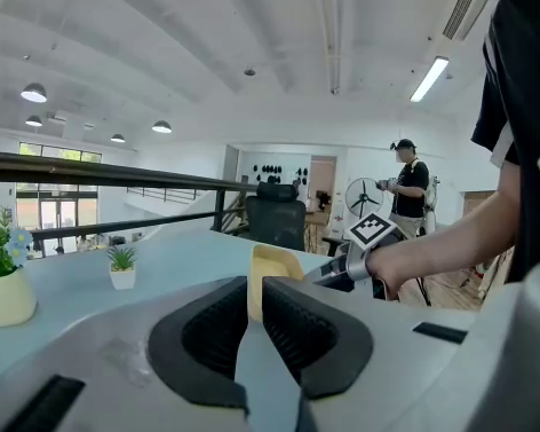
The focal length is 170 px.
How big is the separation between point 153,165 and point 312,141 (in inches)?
217.07

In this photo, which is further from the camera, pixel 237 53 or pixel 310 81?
pixel 310 81

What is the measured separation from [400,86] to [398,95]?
39.4 centimetres

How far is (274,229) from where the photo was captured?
1.364 m

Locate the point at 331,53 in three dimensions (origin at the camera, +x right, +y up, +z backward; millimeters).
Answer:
(1113, 2690, -2122)

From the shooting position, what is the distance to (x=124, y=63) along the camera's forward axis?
212.0 cm

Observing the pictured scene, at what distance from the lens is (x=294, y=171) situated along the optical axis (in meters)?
5.744

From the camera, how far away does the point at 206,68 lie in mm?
2851

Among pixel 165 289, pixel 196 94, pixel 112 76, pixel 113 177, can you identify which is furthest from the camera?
pixel 196 94

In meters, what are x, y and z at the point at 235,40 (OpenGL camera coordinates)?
(-0.577, 3.185, -2.189)

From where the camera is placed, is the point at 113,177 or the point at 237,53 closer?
the point at 113,177

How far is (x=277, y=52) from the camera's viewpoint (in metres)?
2.432

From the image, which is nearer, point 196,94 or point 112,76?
point 112,76

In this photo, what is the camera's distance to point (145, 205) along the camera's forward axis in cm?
554.2

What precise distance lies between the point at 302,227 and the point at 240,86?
4.304 metres

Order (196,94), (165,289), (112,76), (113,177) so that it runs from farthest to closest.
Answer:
(196,94)
(112,76)
(113,177)
(165,289)

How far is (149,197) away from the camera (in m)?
5.574

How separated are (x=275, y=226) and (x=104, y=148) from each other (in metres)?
7.032

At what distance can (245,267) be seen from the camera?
0.539 m

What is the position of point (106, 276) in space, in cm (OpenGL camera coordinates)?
(-36.9, -15.4, -29.7)

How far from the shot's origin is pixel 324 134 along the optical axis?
12.418 feet

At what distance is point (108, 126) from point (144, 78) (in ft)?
8.575

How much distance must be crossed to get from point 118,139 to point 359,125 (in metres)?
7.348
